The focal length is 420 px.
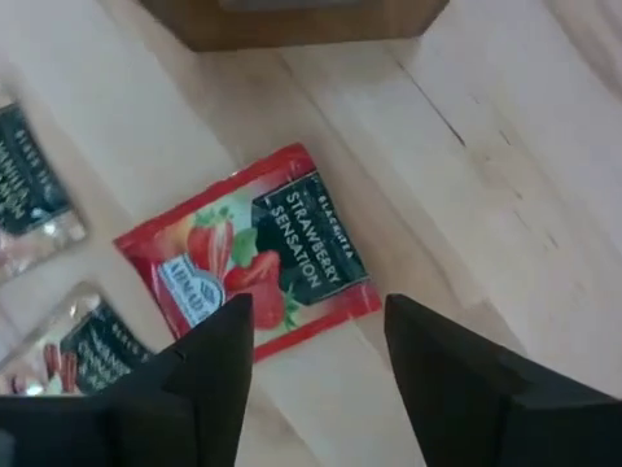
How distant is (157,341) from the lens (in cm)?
15.7

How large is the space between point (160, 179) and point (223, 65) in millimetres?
46

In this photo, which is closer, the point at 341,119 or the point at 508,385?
the point at 508,385

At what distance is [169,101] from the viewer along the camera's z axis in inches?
5.68

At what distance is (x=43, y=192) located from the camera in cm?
14.8

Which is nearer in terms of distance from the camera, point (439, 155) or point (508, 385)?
point (508, 385)

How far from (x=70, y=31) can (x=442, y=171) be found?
0.14 m

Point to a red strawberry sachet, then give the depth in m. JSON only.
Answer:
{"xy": [248, 269], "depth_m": 0.148}

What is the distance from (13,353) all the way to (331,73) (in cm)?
16.2

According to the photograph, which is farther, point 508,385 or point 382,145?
point 382,145

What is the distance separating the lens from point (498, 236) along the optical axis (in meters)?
0.15

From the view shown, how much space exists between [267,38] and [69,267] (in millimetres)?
109

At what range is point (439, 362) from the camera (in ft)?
0.26

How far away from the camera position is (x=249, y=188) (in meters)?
0.15

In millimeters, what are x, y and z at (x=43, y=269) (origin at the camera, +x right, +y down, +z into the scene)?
(-102, 14, 152)

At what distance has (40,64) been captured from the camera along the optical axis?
0.14m

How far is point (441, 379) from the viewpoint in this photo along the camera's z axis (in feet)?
0.26

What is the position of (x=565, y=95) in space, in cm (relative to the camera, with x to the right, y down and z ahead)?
(8.3, -4.5, 14.3)
